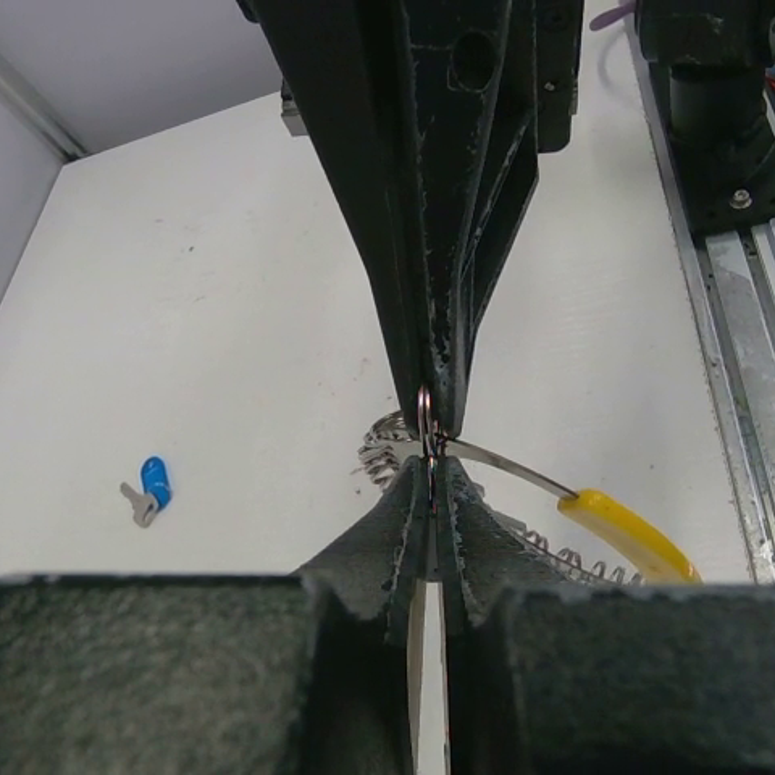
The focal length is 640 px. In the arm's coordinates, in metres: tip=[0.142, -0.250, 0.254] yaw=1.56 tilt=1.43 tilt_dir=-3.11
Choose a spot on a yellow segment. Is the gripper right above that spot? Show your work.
Yellow segment: pixel (606, 517)
Going straight down, the gripper lands at: (590, 642)
Offset right in the picture ~ 0.035 m
Offset up in the picture ~ -0.008 m, after correcting for the viewing angle (in raw pixels, the point is above the landing spot)
Picture right, in the arm's axes = (cos(yaw), sin(yaw)) = (cos(1.56), sin(1.56)) = (0.011, 1.000)
Picture up, in the arm's axes = (-sin(yaw), cos(yaw)) = (-1.000, 0.011)
Move = offset right * picture right + offset up * picture up = 0.035 * (0.011, 1.000) + (-0.008) * (-1.000, 0.011) = (0.008, 0.035) m
Goal = tip + move = (0.142, -0.250) + (0.008, 0.035) = (0.150, -0.215) m
Distance to move = sqrt(0.008**2 + 0.035**2) = 0.036 m
Lined up (within 0.02 m)? 0.036 >= 0.02, so no
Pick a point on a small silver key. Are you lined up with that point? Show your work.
Small silver key: pixel (142, 504)
Going straight down, the gripper lands at: (590, 642)
Offset right in the picture ~ -0.326 m
Offset up in the picture ~ 0.115 m
Picture right, in the arm's axes = (cos(yaw), sin(yaw)) = (cos(1.56), sin(1.56)) = (0.011, 1.000)
Picture up, in the arm's axes = (-sin(yaw), cos(yaw)) = (-1.000, 0.011)
Move = offset right * picture right + offset up * picture up = -0.326 * (0.011, 1.000) + 0.115 * (-1.000, 0.011) = (-0.119, -0.325) m
Goal = tip + move = (0.142, -0.250) + (-0.119, -0.325) = (0.023, -0.575) m
Distance to move = sqrt((-0.119)**2 + (-0.325)**2) = 0.346 m
Lined up (within 0.02 m)? 0.346 >= 0.02, so no
